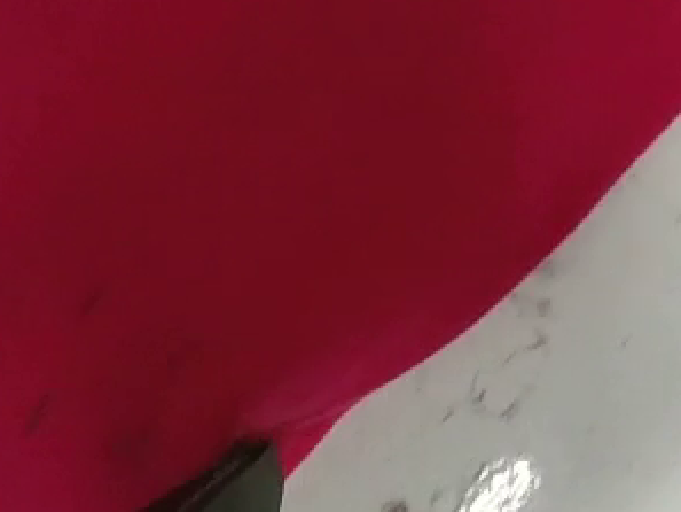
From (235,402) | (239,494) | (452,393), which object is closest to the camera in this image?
(239,494)

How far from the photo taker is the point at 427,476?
185 millimetres

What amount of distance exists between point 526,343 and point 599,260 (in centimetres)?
2.3

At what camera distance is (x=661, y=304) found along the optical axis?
19.1 cm

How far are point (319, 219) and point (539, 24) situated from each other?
0.156 ft

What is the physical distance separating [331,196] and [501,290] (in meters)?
0.04

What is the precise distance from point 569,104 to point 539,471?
84mm

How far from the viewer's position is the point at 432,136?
150 mm

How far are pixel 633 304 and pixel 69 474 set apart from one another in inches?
4.57

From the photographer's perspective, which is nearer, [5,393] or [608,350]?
[5,393]

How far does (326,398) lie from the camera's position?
0.17 m

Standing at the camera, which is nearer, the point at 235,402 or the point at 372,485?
the point at 235,402

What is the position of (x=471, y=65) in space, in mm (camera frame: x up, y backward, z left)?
(30, -147, -21)

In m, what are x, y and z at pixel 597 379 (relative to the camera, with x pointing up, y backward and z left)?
(-0.027, -0.191, -0.056)

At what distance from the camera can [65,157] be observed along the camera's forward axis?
136 mm

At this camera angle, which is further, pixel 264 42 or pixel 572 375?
pixel 572 375

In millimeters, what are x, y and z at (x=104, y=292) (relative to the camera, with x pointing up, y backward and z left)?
(-6, -143, 35)

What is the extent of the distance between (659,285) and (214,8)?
0.360ft

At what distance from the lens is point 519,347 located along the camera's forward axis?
183mm

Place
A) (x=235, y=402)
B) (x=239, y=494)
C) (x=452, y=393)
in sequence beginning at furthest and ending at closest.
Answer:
(x=452, y=393) > (x=235, y=402) > (x=239, y=494)

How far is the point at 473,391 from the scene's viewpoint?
18.3 cm

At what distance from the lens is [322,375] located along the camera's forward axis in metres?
0.16

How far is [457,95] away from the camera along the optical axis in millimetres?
148
